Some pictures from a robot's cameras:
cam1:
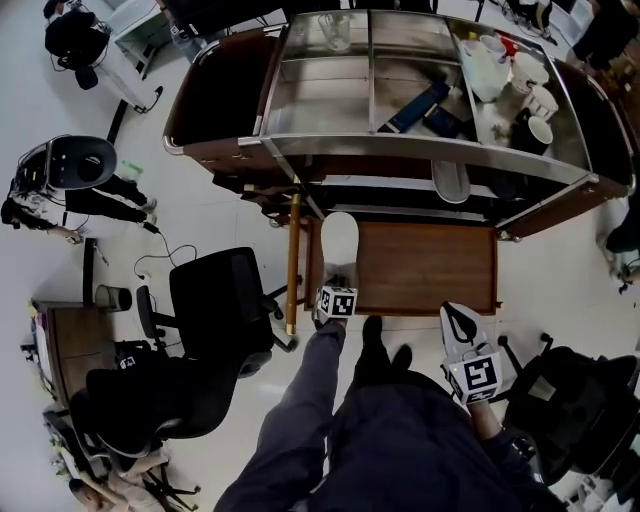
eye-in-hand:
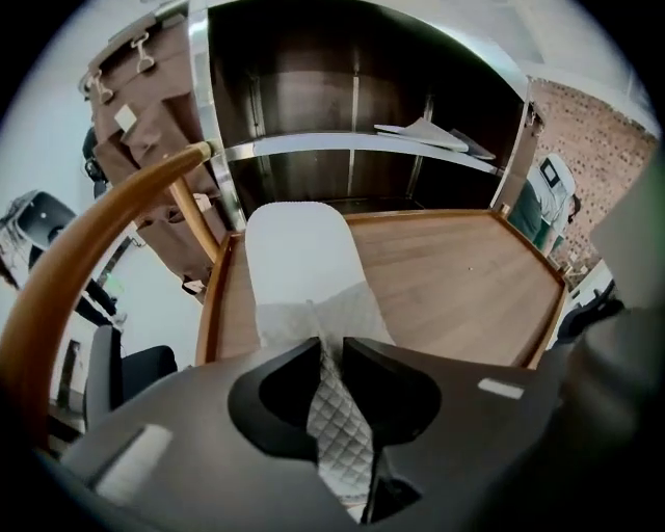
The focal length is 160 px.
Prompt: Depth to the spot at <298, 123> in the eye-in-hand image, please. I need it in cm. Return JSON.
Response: {"result_cm": 45.5}

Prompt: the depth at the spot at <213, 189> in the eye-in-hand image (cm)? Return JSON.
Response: {"result_cm": 20.4}

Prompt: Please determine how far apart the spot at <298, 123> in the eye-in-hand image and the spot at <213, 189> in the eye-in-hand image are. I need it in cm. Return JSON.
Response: {"result_cm": 48.0}

